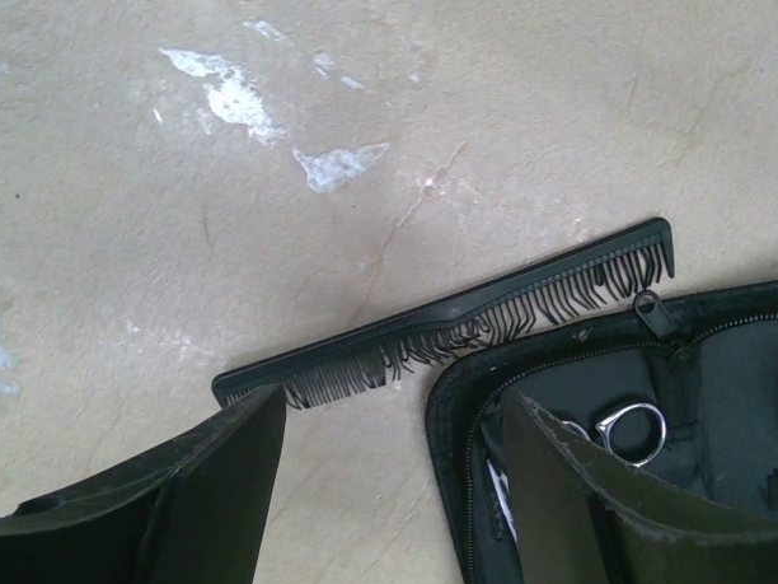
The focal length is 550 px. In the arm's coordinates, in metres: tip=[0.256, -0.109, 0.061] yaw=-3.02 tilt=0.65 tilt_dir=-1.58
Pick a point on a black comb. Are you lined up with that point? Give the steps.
Black comb: at (596, 274)
Where the gripper would land if lowered straight down: (382, 350)
Error right in the image ~ 0.078 m
Error up in the image ~ 0.028 m
Image right, in the arm's axes = (cos(yaw), sin(yaw)) = (cos(-3.02), sin(-3.02)) = (-0.993, -0.121)
Image up, in the arm's axes = (-sin(yaw), cos(yaw)) = (0.121, -0.993)
Move = error right * image right + error up * image up = 0.078 * (-0.993, -0.121) + 0.028 * (0.121, -0.993) = (-0.074, -0.037) m
Target = tip + move = (0.256, -0.109) + (-0.074, -0.037) = (0.182, -0.146) m
Length of the move = sqrt((-0.074)**2 + (-0.037)**2) = 0.083 m
Lined up (within 0.02 m)? 0.083 >= 0.02, so no
